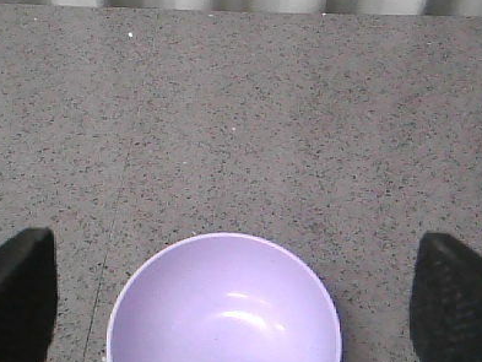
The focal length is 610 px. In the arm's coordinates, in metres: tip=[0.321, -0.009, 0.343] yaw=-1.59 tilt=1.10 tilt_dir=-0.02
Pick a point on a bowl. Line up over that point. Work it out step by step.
Bowl: pixel (225, 333)
Going straight down, the gripper lands: below the image
Offset right in the image ≈ -0.002 m
Offset up in the image ≈ 0.108 m
Image right, in the arm's axes = (cos(yaw), sin(yaw)) = (cos(-1.59), sin(-1.59)) = (-0.019, -1.000)
Image up, in the arm's axes = (-sin(yaw), cos(yaw)) = (1.000, -0.019)
Move = offset right · image right + offset up · image up = -0.002 · (-0.019, -1.000) + 0.108 · (1.000, -0.019) = (0.108, 0.000) m
New position = tip + move = (0.321, -0.009) + (0.108, 0.000) = (0.429, -0.009) m
Distance to move = √(0.108² + 0.000²) = 0.108 m
Lined up already (within 0.02 m)? 0.108 ≥ 0.02, so no
